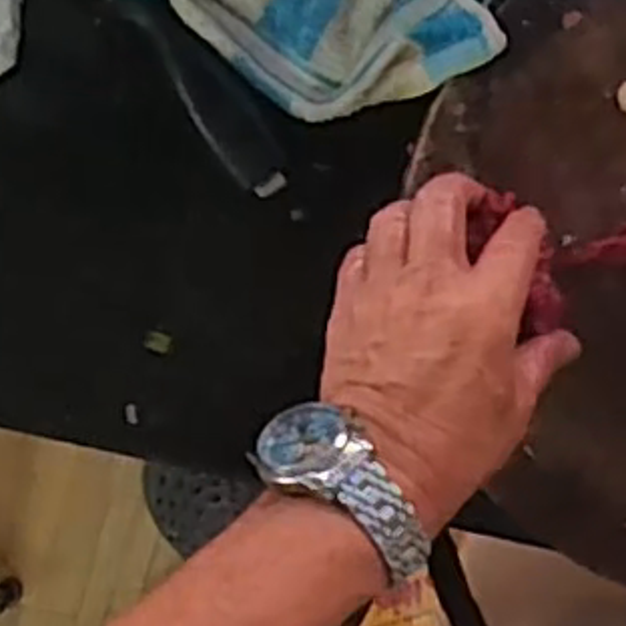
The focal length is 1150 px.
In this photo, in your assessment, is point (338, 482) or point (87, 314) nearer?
point (338, 482)

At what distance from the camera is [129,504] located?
125.4 centimetres

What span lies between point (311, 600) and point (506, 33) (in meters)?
0.263

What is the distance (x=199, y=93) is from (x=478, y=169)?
0.134m

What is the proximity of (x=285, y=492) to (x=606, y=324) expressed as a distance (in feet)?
0.633

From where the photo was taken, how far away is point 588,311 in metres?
0.535

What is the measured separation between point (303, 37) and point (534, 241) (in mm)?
150

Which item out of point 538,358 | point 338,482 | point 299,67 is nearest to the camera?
point 338,482

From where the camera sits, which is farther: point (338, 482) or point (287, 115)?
point (287, 115)

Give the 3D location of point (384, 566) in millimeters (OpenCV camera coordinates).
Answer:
(26, 91, 415)

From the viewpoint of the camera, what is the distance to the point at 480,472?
442mm

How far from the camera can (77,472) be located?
1253mm

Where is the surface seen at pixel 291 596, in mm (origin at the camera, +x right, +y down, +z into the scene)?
(-7, 96, 394)

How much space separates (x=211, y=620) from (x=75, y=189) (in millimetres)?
270

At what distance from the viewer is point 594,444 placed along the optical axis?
54.4 cm

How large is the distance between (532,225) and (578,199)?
4.8cm

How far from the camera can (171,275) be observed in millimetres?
576

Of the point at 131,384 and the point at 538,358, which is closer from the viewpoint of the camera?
the point at 538,358

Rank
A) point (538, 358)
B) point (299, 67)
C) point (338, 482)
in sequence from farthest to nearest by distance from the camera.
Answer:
point (299, 67)
point (538, 358)
point (338, 482)

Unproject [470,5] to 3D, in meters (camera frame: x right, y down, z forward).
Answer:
(0.071, -0.139, 0.515)

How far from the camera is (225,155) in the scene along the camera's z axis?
0.544 metres

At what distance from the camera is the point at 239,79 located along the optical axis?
1.769 feet

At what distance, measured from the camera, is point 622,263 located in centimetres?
52.3
